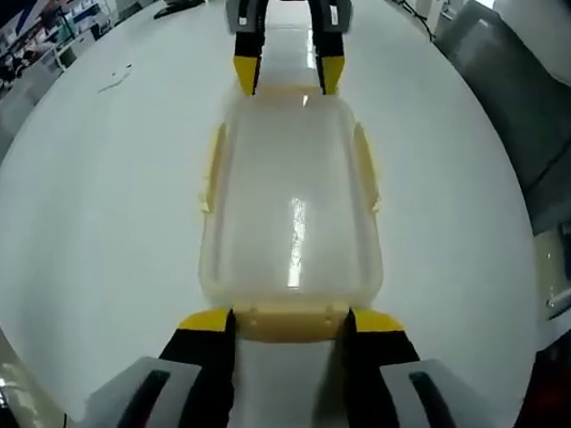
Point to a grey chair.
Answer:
(530, 102)

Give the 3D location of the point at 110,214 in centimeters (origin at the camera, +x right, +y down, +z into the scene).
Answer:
(-15.3, 0.1, 15.3)

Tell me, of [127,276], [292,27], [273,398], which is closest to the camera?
[273,398]

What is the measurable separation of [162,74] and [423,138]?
332 mm

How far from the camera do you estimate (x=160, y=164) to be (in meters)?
0.17

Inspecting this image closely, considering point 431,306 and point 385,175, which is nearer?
point 431,306

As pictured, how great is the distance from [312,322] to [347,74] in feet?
0.82

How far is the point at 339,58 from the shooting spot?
147 mm

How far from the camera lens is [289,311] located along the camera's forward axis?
0.353 ft

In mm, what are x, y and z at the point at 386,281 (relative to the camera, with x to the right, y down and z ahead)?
(65, 44, 130)

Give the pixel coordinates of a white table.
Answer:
(92, 208)

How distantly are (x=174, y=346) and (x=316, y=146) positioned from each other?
15.1cm

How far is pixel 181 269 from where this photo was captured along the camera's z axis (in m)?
0.14

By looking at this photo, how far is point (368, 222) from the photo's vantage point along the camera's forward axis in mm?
136

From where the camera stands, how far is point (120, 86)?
0.779 feet

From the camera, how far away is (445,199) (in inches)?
6.00

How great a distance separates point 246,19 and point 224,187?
0.13 meters

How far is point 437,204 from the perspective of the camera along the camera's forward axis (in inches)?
5.93

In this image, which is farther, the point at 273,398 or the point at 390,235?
the point at 390,235
